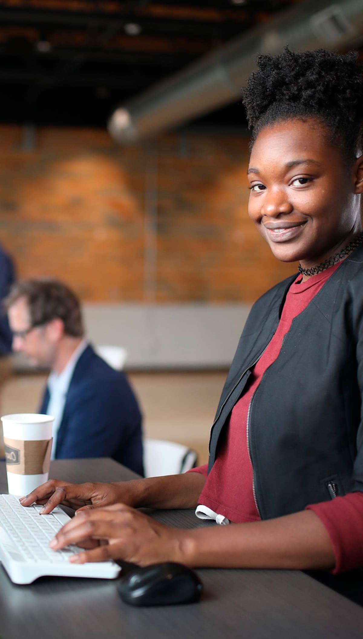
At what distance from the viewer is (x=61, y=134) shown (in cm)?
934

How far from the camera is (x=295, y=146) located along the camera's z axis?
1077mm

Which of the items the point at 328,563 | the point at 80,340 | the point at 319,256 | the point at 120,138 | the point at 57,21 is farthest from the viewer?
the point at 120,138

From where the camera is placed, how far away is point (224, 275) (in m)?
9.95

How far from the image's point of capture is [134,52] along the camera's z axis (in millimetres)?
7219

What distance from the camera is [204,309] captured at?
9742 mm

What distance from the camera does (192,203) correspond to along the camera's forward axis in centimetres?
978

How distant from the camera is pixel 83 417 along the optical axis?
2.38m

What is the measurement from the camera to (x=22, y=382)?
28.0 feet

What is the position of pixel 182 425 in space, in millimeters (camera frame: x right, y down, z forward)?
(9, 856, 6031)

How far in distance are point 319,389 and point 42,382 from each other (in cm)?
771

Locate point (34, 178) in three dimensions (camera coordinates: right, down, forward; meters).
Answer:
(-1.83, -1.75, 9.28)

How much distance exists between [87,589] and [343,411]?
41cm

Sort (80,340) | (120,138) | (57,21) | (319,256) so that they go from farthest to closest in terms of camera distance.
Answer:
(120,138) > (57,21) > (80,340) > (319,256)

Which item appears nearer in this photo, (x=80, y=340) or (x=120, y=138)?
(x=80, y=340)

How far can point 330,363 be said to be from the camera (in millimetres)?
1033

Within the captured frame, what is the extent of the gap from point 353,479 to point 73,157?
8.85 meters

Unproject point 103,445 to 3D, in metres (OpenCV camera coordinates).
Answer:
(-0.24, 0.39, 2.33)

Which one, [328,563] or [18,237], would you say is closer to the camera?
[328,563]

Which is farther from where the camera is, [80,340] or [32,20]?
[32,20]

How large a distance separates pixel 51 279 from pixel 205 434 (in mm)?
3028

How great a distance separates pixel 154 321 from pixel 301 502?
8.55 metres

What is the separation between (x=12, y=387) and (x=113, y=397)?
5.99 meters
